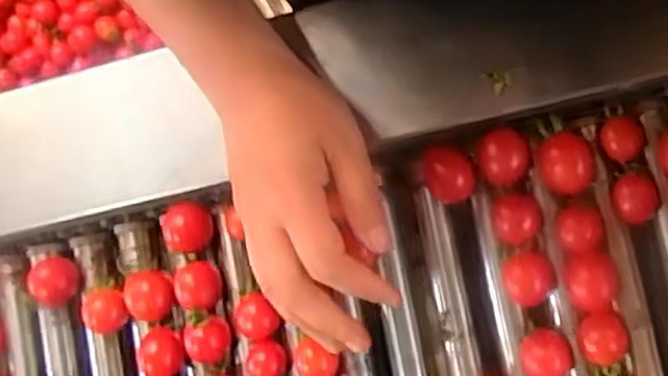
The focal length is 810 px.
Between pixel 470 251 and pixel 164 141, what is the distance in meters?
0.224

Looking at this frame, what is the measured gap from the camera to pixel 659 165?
1.353 ft

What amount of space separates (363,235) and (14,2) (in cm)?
73.0

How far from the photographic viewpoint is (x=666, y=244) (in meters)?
0.414

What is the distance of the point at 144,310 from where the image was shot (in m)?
0.493

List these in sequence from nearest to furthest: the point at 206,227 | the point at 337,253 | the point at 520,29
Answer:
the point at 337,253, the point at 520,29, the point at 206,227

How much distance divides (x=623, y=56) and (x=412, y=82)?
114 mm

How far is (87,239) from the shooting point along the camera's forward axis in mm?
527

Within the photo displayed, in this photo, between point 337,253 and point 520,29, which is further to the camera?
point 520,29

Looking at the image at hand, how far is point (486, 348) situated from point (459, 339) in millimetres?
16

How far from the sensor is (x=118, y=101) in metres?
0.553

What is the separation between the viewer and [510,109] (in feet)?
1.392

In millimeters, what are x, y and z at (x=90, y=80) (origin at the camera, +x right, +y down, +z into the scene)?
(-155, -70, 549)

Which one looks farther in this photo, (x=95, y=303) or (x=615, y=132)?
(x=95, y=303)

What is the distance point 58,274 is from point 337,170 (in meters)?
0.210

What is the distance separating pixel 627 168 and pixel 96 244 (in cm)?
32.4

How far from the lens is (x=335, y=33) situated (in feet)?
1.500

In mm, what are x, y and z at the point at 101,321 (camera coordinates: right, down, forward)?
(-134, 78, 501)

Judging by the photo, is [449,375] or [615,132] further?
[449,375]

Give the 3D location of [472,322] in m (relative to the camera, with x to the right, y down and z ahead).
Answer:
(0.078, 0.075, 0.445)

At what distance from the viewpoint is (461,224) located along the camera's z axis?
453 millimetres

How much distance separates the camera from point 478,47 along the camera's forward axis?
430 millimetres

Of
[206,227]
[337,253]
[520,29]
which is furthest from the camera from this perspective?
[206,227]
